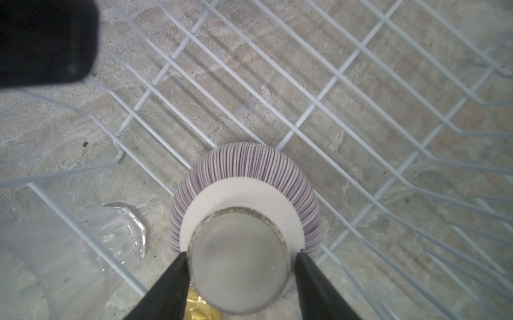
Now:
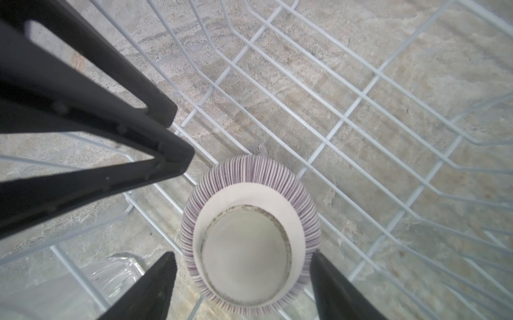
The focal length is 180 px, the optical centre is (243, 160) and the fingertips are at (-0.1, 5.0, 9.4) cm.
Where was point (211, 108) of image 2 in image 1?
[206, 42]
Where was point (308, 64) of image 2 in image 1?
out of view
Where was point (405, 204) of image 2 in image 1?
[420, 143]
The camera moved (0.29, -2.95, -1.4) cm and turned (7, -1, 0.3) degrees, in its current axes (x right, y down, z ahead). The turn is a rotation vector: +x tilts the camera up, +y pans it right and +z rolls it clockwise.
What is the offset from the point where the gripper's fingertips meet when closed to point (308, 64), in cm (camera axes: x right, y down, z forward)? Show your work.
In image 1: out of view, so can't triangulate
Depth by eye ≈ 19.0 cm
Right of the camera ≈ 6.9 cm
Down from the camera ≈ -9.6 cm
Offset = (right, down, depth) - fingertips = (6.9, -9.6, 19.0) - (-0.1, 5.0, 9.4) = (7.0, -14.6, 9.6) cm
Would closing now pinch that exact spot? no
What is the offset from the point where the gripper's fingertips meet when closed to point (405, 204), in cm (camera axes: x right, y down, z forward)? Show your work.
In image 1: (420, 143)
Lens distortion: small, but non-square pixels can throw off triangulation
Depth by eye ≈ 17.0 cm
Right of the camera ≈ 15.4 cm
Down from the camera ≈ 3.9 cm
Offset = (right, down, depth) - fingertips = (15.4, 3.9, 17.0) - (-0.1, 5.0, 9.4) = (15.5, -1.1, 7.6) cm
Would closing now pinch that exact spot? no
